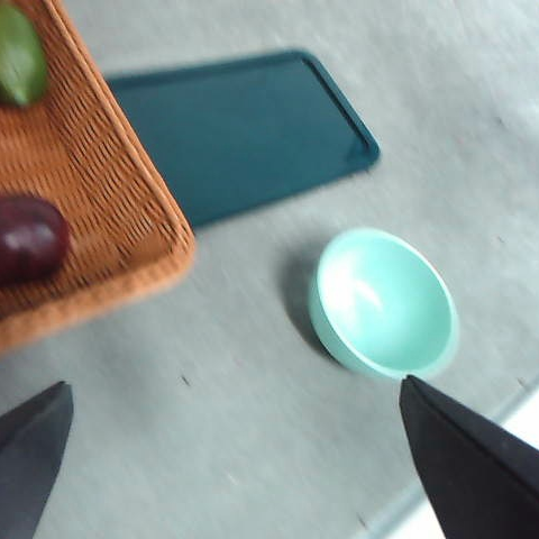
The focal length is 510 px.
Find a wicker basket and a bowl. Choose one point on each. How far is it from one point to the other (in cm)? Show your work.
Wicker basket: pixel (69, 151), depth ~ 40.5 cm
Bowl: pixel (383, 314), depth ~ 44.8 cm
Gap across the image ~ 29.4 cm
Depth gap = 44.8 - 40.5 = 4.3 cm
Distance = sqrt(gap across the image**2 + depth gap**2) = sqrt(29.4**2 + 4.3**2) = 29.7 cm
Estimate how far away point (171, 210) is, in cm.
34.8
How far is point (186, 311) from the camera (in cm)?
39.2
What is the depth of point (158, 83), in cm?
48.5
